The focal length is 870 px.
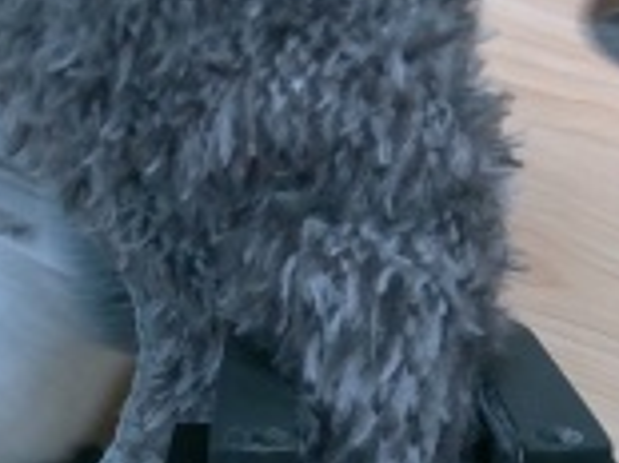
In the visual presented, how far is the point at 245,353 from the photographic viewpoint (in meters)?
0.09

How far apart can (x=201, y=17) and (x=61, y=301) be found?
2.84 inches

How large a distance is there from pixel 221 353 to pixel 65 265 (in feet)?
0.19

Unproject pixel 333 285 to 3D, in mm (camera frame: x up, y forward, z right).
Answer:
(-5, 81, 2)

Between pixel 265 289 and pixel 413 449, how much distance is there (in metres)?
0.02

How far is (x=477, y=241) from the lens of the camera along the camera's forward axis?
84 mm

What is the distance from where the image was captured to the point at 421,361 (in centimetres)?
7.8

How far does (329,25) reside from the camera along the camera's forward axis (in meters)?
0.08

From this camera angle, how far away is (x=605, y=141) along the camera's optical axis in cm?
25.9

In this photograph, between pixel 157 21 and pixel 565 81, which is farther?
pixel 565 81

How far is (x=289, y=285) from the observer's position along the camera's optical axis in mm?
83

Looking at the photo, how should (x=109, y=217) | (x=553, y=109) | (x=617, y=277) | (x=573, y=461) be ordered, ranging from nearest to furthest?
(x=573, y=461) → (x=109, y=217) → (x=617, y=277) → (x=553, y=109)

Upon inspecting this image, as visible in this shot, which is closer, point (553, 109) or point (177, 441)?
point (177, 441)

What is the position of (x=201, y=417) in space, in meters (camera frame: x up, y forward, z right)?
(-0.020, 0.092, -0.012)

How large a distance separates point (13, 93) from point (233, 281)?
3.1 centimetres

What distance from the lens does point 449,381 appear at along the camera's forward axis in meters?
0.08

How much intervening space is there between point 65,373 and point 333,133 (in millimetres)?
89

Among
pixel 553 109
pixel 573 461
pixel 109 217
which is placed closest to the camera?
pixel 573 461

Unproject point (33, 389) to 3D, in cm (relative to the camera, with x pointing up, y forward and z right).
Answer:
(-2.8, 15.2, -4.9)

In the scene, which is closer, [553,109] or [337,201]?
[337,201]

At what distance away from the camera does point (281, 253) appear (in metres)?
0.09

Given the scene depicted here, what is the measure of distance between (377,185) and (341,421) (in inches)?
0.88

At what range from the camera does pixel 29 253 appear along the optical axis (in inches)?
5.50
